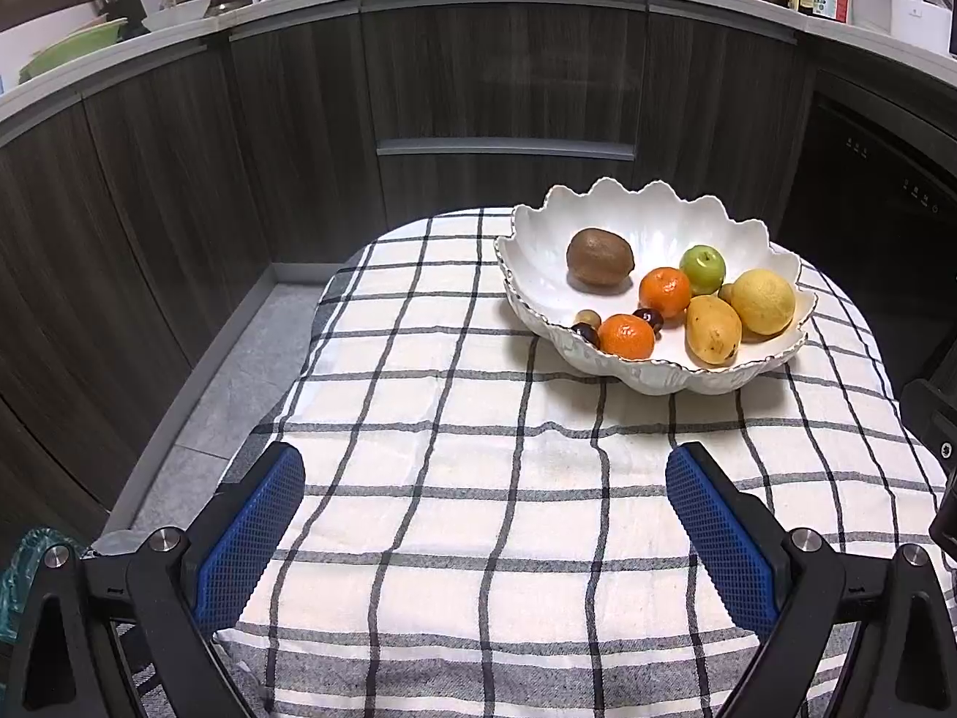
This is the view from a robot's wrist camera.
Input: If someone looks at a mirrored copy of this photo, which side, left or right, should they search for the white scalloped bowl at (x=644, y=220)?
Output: Left.
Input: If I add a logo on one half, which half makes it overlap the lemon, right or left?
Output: Right.
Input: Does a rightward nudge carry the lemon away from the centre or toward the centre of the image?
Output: Away from the centre.
